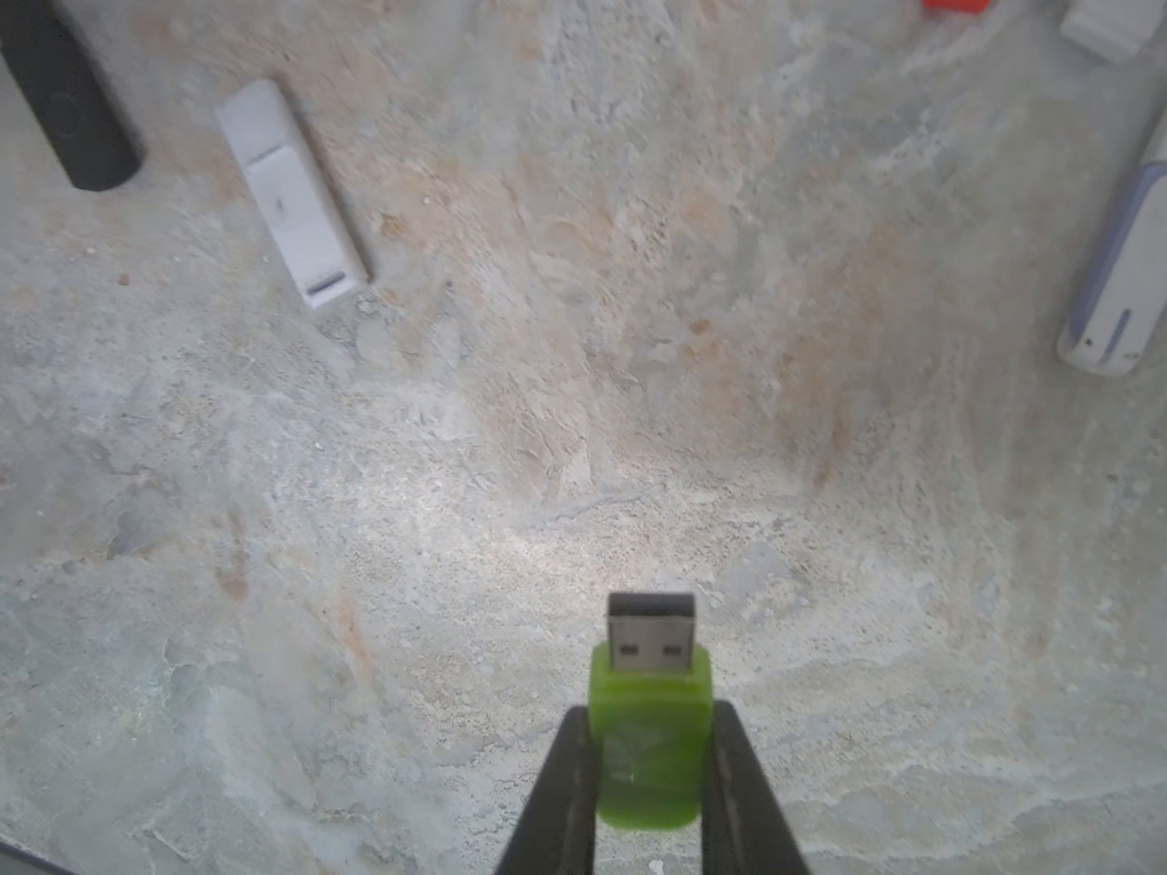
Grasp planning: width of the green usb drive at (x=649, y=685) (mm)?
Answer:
20 millimetres.
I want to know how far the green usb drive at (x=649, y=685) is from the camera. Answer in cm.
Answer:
8.9 centimetres.
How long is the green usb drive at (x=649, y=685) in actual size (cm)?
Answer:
3.8 centimetres.
